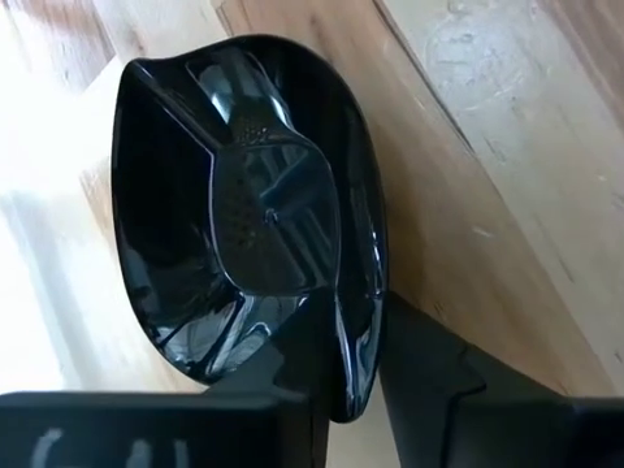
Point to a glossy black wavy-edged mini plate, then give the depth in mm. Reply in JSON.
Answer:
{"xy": [256, 221], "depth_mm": 115}

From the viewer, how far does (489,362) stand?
0.07 m

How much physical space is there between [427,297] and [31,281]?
0.18 metres

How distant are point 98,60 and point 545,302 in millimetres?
178

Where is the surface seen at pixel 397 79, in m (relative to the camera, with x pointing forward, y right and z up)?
(0.112, 0.023, 0.041)

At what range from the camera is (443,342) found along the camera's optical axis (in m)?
0.07

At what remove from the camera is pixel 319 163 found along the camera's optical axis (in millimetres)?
104

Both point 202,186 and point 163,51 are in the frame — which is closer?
point 202,186

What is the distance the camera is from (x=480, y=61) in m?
0.10

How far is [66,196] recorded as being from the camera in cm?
18.1

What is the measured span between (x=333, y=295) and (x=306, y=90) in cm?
5.1

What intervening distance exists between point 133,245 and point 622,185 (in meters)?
0.13

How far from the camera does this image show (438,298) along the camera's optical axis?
0.357 ft

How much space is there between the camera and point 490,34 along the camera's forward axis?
100mm

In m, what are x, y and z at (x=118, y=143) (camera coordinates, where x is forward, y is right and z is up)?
(0.126, -0.057, 0.027)

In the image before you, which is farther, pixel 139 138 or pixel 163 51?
pixel 163 51

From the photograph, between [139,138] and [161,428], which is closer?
[161,428]

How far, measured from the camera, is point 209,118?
119mm
